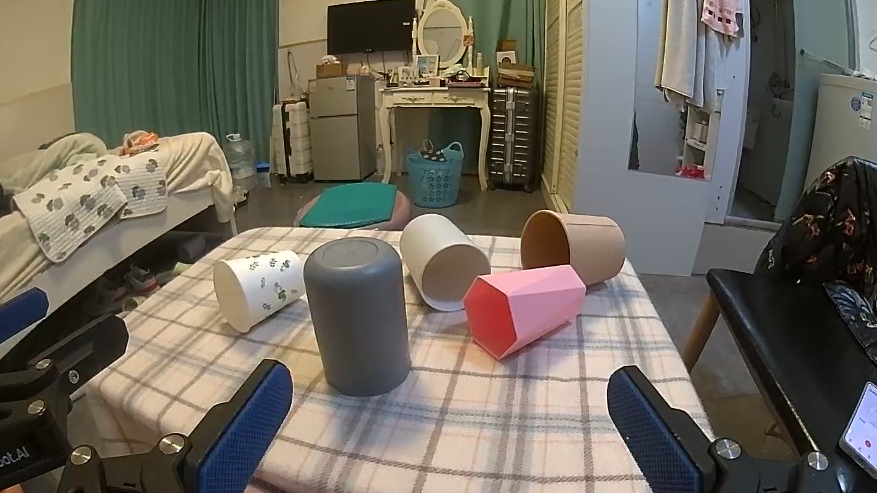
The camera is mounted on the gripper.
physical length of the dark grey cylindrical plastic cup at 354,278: 11.6 centimeters
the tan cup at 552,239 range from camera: 41.5 centimeters
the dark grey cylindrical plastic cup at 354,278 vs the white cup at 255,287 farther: The white cup
